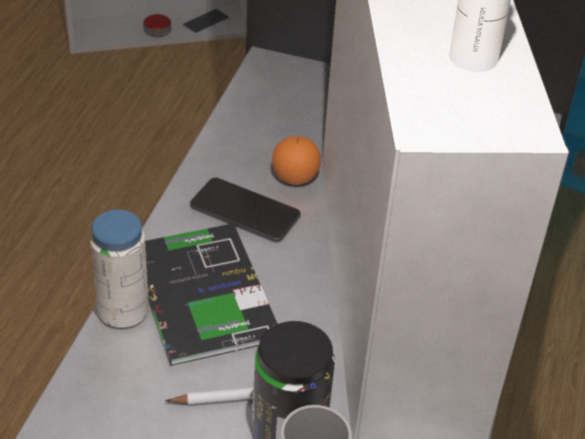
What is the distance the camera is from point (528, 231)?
1080 millimetres

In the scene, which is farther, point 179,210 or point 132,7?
point 132,7

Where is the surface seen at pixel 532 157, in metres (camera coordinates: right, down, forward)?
(0.217, -0.056, 1.016)

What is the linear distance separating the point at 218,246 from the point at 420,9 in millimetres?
498

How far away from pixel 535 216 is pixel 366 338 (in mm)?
242

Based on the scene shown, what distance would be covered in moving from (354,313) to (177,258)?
31.3 cm

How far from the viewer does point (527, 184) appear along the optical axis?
3.404ft

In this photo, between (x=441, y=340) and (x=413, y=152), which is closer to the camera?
(x=413, y=152)

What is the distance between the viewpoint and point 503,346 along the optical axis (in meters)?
1.196

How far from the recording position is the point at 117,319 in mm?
1417

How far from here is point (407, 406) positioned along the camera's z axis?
49.57 inches

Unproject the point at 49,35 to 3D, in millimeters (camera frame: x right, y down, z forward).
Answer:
(-742, -563, 3430)

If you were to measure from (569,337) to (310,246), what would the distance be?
126.2 cm

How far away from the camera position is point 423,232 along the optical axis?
1074 mm

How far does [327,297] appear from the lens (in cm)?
149.0

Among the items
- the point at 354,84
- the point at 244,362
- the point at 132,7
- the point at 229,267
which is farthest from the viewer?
the point at 132,7

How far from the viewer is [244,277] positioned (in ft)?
4.897

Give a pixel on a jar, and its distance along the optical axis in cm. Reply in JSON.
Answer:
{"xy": [120, 268], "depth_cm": 135.4}
